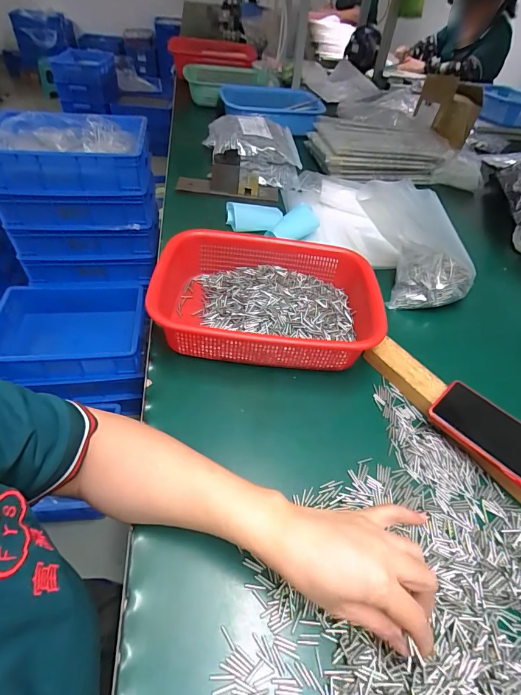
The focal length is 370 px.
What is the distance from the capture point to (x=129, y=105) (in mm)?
2354

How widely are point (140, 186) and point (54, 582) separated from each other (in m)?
0.972

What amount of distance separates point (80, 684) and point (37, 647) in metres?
0.040

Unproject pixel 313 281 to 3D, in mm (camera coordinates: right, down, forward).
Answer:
(81, -101, 554)

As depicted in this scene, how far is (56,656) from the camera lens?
21.5 centimetres

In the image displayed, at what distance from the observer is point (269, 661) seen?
0.933 ft

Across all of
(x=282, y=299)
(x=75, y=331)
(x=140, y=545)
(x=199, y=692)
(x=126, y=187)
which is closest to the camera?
(x=199, y=692)

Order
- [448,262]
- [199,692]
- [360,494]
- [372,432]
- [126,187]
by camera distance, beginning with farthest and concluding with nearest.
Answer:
[126,187]
[448,262]
[372,432]
[360,494]
[199,692]

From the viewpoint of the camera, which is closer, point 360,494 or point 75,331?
point 360,494

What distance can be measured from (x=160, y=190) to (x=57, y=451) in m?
2.048

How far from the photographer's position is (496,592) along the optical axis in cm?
32.4

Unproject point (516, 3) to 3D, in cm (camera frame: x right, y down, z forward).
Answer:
(97.4, -131.0, 135.9)

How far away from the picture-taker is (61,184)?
3.090ft

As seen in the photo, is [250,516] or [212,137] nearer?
[250,516]

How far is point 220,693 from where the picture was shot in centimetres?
27.1

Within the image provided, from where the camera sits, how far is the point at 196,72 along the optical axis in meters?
1.193

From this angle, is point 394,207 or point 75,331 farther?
point 75,331

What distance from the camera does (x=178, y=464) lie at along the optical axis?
12.47 inches

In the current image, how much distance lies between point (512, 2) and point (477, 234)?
1234 mm

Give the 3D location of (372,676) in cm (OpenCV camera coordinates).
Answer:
(8.2, 24.1, 27.9)

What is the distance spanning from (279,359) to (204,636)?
0.274 meters

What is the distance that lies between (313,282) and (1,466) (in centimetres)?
43.3

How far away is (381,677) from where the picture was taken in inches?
10.96
